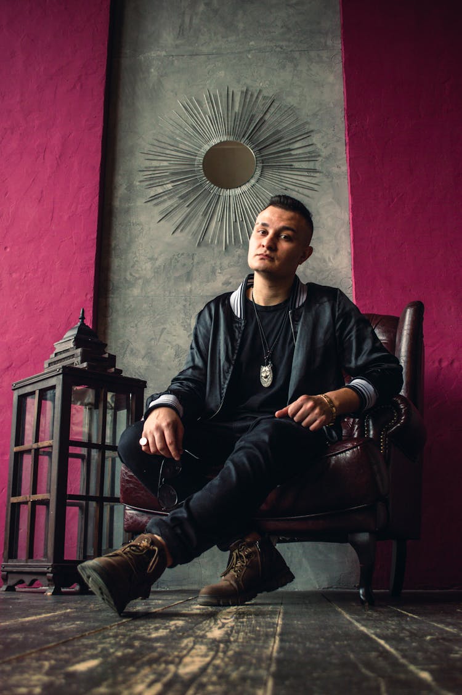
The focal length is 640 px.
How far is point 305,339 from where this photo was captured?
6.87 ft

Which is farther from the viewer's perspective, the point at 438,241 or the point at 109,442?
the point at 438,241

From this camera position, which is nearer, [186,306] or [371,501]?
[371,501]

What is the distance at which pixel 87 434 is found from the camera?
8.29ft

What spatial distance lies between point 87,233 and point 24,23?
137cm

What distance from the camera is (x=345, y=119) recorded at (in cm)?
338

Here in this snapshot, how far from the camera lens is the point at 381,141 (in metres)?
3.29

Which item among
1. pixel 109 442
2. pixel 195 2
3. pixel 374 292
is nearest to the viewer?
pixel 109 442

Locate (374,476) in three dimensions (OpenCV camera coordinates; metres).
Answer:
(0.40, 0.36, 1.78)

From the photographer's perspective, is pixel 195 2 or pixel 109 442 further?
pixel 195 2

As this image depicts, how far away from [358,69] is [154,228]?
138 cm

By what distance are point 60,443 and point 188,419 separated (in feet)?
2.25

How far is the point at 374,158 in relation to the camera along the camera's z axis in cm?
329

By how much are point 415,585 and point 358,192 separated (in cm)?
191

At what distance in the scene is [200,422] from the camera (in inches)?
79.3

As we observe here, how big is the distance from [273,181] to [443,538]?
1977 millimetres

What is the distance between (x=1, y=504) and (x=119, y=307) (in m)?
1.13

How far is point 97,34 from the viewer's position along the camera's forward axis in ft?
11.9

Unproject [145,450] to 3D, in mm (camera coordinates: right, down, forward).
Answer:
(-240, 288, 1789)

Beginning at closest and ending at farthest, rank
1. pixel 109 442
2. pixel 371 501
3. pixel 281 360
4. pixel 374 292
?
1. pixel 371 501
2. pixel 281 360
3. pixel 109 442
4. pixel 374 292

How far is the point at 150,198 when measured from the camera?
346 centimetres

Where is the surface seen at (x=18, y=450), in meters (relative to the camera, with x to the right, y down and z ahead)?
(-0.88, 0.43, 2.62)

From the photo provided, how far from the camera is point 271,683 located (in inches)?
26.7
